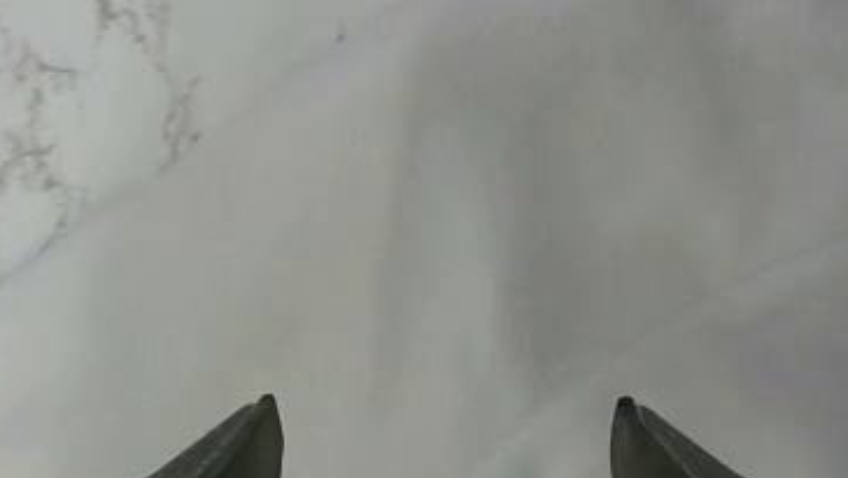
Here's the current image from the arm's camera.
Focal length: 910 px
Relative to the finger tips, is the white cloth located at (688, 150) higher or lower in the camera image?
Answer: The white cloth located at (688, 150) is higher in the camera image.
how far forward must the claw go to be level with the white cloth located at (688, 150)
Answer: Roughly 7.1 cm.
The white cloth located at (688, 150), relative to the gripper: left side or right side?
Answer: Right for the white cloth located at (688, 150).
